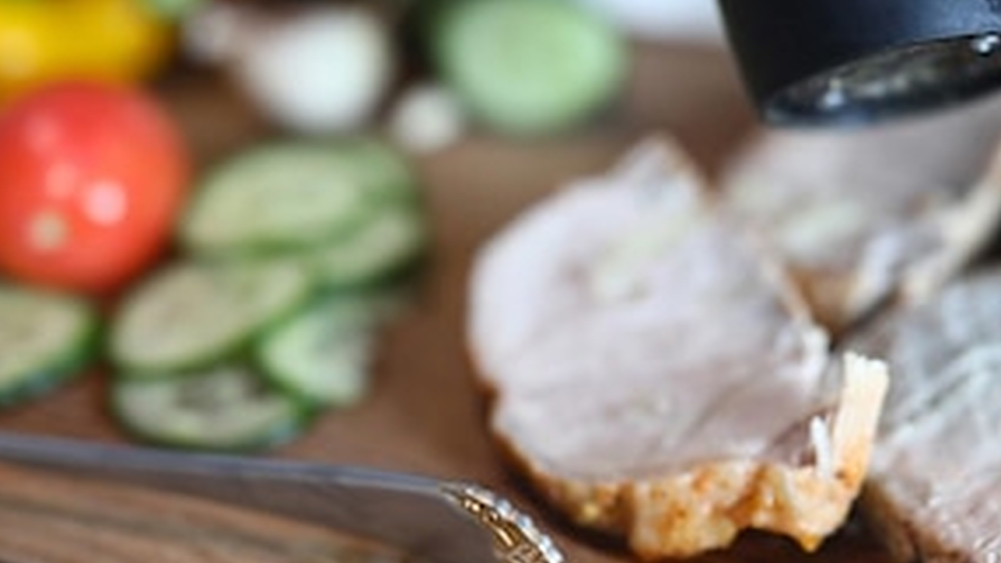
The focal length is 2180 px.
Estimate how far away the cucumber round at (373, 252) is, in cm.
47.6
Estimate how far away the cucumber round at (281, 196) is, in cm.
49.4
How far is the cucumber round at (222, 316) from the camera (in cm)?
45.8
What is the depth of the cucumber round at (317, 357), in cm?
44.6
